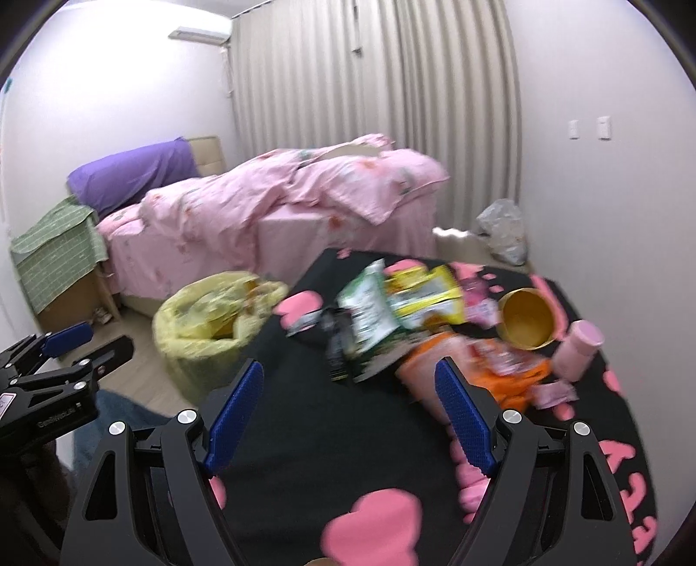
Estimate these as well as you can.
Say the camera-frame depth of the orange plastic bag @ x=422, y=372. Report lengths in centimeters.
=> 21.5 centimeters, roughly.
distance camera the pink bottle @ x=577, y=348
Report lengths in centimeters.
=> The pink bottle @ x=577, y=348 sits about 23.6 centimeters away.
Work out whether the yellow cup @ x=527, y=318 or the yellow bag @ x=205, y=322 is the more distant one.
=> The yellow bag is more distant.
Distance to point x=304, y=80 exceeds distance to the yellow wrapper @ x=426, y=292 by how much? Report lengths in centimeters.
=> 159.8 centimeters more distance.
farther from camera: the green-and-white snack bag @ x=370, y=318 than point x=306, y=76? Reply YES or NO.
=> NO
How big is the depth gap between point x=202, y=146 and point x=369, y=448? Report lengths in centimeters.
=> By about 176.8 centimeters.
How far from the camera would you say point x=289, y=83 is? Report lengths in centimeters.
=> I'd say 197.6 centimeters.
